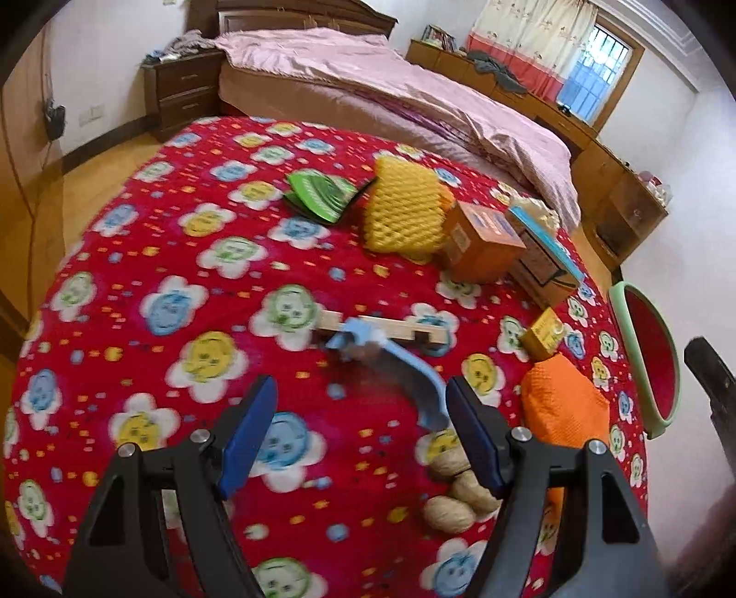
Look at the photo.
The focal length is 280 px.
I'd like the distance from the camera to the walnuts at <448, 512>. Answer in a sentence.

That's 10.1 cm.

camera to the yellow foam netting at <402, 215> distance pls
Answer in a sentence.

The depth is 19.9 cm.

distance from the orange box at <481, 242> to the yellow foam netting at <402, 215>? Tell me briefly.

Somewhere around 6.1 cm.

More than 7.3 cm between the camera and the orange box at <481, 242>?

yep

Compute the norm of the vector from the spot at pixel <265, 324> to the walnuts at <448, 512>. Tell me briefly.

Around 13.5 cm.

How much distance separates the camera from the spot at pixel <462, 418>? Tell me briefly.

Somewhere near 9.1 cm.

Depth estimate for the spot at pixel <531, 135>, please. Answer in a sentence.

The spot at pixel <531, 135> sits about 110.3 cm away.

